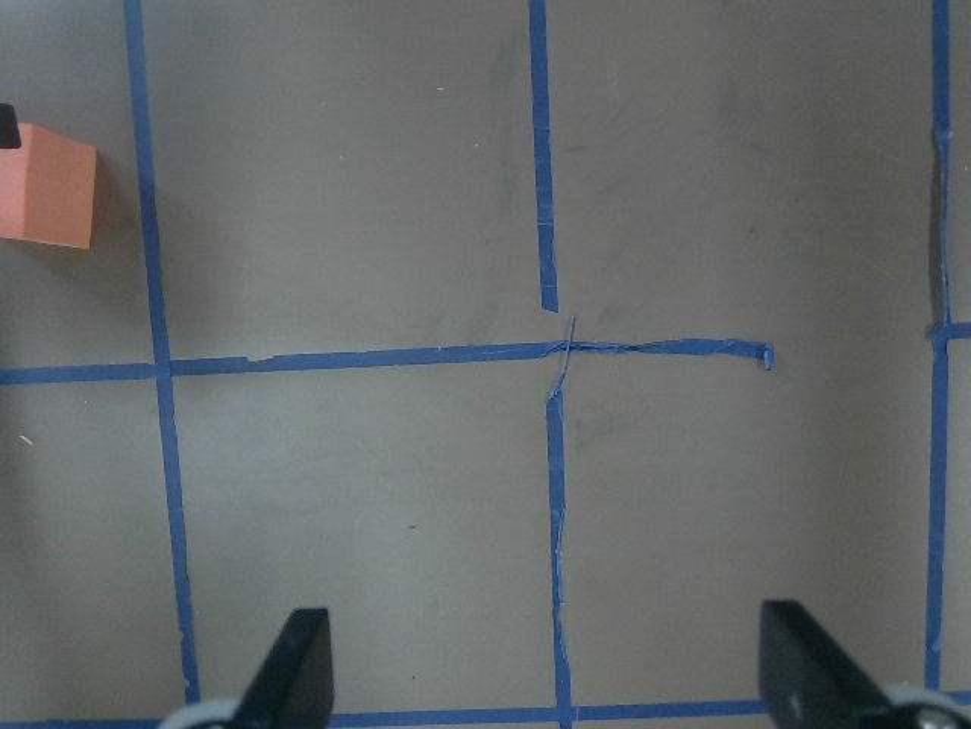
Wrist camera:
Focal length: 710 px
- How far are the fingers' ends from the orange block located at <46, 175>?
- ~15.0 in.
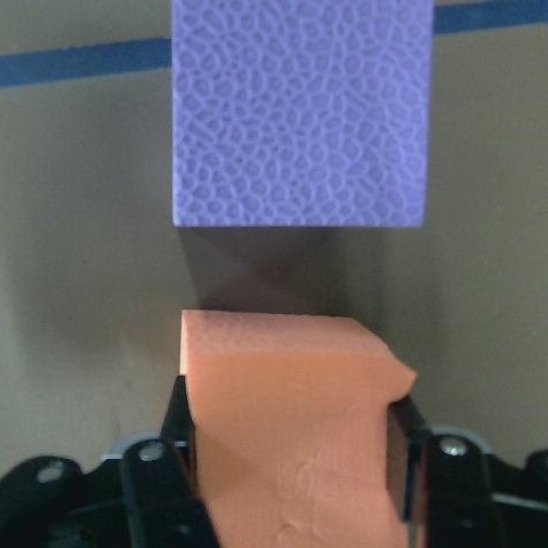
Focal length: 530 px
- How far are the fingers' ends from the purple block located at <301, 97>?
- ~3.4 in.
